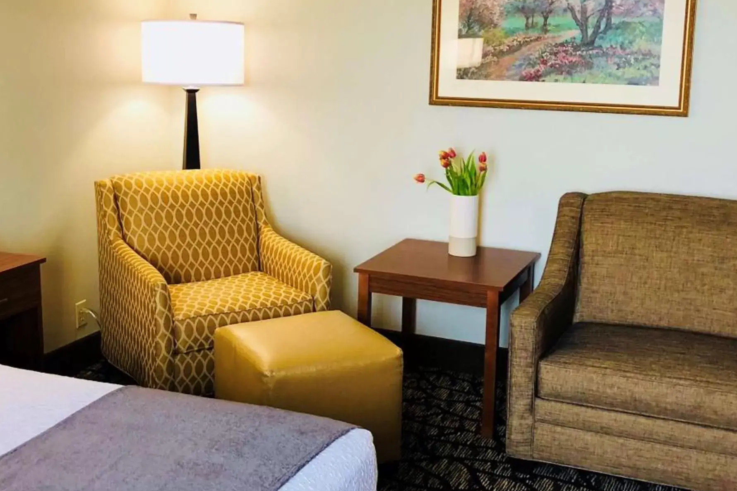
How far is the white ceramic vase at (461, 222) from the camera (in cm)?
390.6
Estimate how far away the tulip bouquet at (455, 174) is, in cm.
391.4
